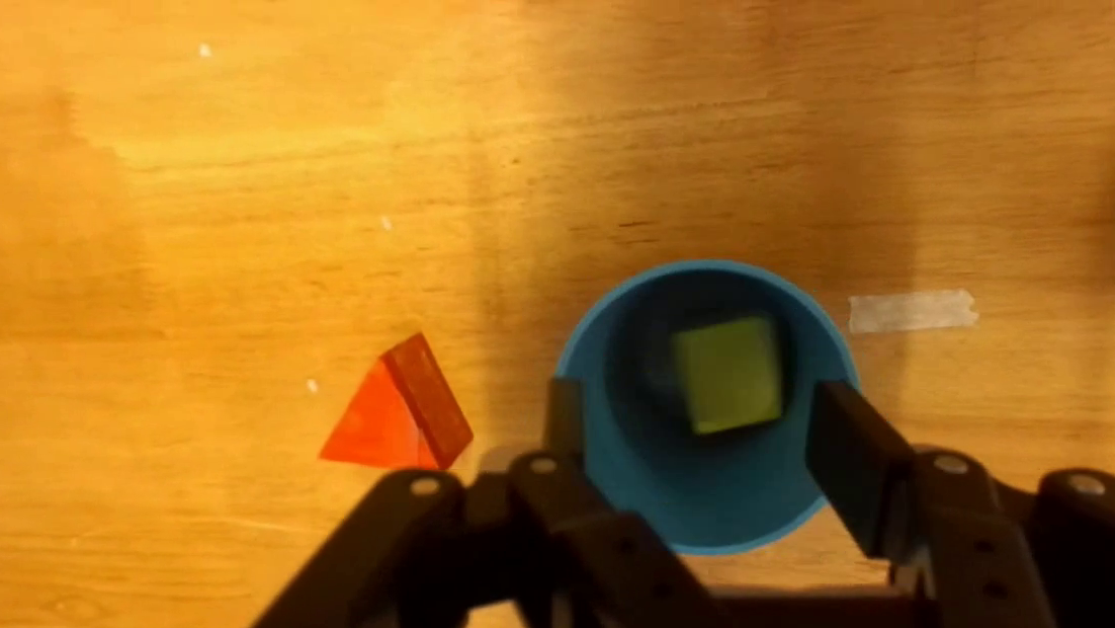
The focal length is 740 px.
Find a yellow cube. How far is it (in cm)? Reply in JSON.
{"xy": [731, 376], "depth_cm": 25.0}
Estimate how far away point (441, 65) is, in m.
0.263
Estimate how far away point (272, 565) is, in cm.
32.3
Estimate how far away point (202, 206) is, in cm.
29.1
